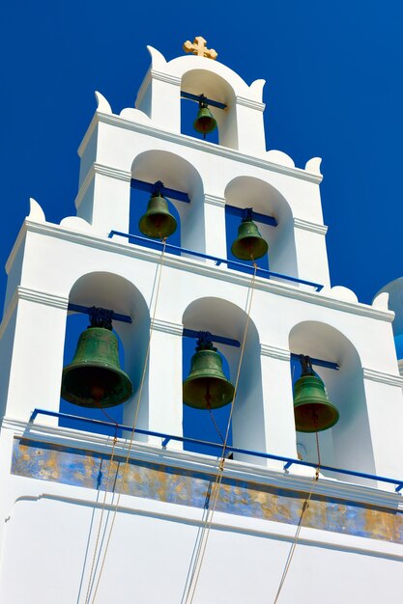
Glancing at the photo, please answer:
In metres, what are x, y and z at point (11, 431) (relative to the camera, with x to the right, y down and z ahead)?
(-1.77, 1.21, 12.43)

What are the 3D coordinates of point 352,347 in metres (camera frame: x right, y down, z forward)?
(1.69, 0.52, 14.97)

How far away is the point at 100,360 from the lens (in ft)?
44.1

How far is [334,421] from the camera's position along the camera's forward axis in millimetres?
14438

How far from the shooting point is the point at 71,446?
12.6m

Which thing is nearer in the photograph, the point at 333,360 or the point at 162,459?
the point at 162,459

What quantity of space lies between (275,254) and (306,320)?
169 centimetres

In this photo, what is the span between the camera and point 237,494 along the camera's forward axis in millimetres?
12930

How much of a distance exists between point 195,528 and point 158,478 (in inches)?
24.3

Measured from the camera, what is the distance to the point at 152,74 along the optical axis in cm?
1695

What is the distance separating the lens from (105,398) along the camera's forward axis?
13.8m

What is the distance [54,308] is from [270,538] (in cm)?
323

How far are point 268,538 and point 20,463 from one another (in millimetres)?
2461

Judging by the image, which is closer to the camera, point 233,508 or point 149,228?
point 233,508

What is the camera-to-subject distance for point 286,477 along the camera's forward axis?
1320 centimetres

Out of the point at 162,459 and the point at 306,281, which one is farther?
the point at 306,281

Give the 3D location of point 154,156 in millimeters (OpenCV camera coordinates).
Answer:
(-568, -1745, 16000)

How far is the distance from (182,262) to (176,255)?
0.23 m

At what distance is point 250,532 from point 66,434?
1982 mm

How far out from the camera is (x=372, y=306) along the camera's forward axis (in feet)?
50.6

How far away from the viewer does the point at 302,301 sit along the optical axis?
15.0m
